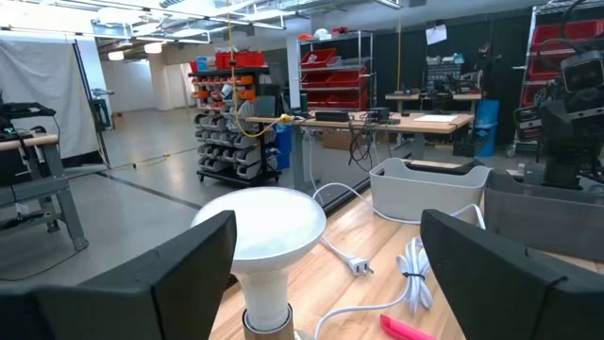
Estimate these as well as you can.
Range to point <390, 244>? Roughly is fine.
About 0.5 m.

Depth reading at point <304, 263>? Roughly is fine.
About 0.4 m.

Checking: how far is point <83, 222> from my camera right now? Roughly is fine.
About 2.7 m.

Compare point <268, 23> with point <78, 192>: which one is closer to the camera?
Point <78, 192>.

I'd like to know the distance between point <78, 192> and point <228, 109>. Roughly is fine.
About 2.0 m.

